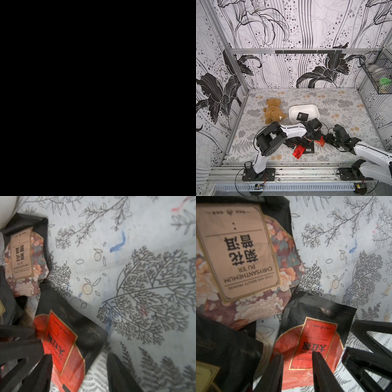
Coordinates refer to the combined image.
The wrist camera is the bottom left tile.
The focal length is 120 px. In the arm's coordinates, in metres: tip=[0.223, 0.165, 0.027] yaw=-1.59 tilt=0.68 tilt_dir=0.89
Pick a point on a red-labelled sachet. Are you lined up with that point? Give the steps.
Red-labelled sachet: at (63, 342)
Where the gripper would land, going straight down: (86, 354)
Gap right in the picture ≈ -0.023 m
Gap up in the picture ≈ 0.004 m
Picture right, in the arm's axes = (cos(yaw), sin(yaw)) = (cos(-1.59), sin(-1.59)) = (-0.019, -1.000)
Picture up, in the arm's axes = (-sin(yaw), cos(yaw)) = (1.000, -0.019)
Move = gap right × picture right + gap up × picture up = -0.023 × (-0.019, -1.000) + 0.004 × (1.000, -0.019) = (0.004, 0.023) m
Goal = tip + move = (0.223, 0.165) + (0.004, 0.023) = (0.227, 0.188) m
Length of the move = √(0.004² + 0.023²) = 0.023 m
Lined up (within 0.02 m)? 0.023 ≥ 0.02, so no
